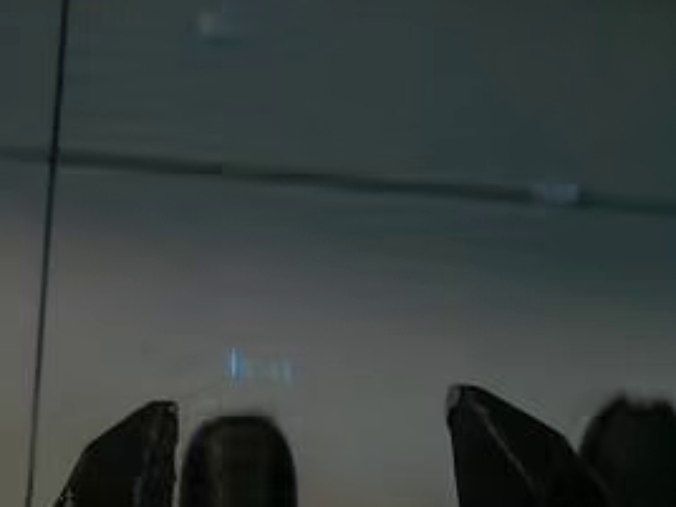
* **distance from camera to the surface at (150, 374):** 24.5 inches.
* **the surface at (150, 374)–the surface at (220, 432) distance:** 2.2 inches.
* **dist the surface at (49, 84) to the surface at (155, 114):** 2.6 inches.
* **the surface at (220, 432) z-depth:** 24.4 inches.
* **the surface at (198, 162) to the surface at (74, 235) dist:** 3.5 inches.
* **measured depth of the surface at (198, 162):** 24.7 inches.
